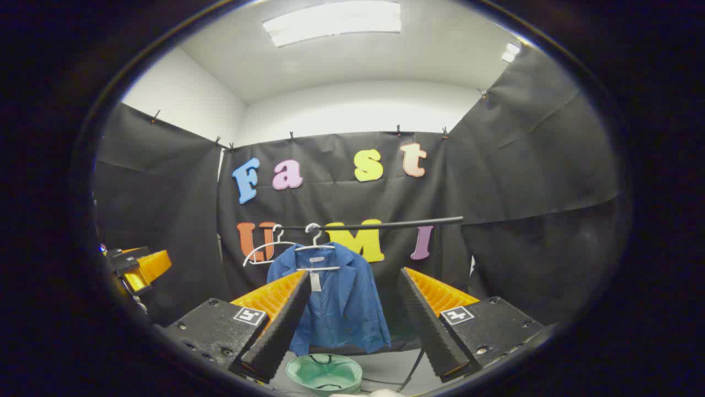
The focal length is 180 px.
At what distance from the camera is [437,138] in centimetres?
124.4

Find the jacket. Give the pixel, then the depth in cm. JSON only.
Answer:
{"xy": [336, 309], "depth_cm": 58.6}

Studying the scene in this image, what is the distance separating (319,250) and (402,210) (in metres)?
0.663

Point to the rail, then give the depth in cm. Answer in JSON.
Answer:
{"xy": [396, 224], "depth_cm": 45.8}

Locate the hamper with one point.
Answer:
(324, 374)

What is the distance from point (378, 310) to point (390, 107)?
2027 mm

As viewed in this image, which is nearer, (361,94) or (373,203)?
(373,203)

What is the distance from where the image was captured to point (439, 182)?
1.145m

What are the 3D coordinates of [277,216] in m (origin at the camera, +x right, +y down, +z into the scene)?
(-0.490, 0.104, 1.068)

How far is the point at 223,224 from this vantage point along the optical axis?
103.9cm

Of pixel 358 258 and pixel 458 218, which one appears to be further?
pixel 358 258

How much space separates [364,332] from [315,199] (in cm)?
89.0

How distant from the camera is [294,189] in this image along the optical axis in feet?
3.688

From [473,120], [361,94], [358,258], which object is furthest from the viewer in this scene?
[361,94]

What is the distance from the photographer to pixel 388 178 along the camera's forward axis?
117.2 centimetres

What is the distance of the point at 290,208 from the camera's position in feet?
3.566

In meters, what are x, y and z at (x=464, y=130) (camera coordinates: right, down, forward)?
(0.778, -0.576, 0.967)

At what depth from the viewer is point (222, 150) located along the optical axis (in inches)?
45.18

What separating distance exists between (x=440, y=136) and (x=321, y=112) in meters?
1.260

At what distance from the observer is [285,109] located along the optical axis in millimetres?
1702
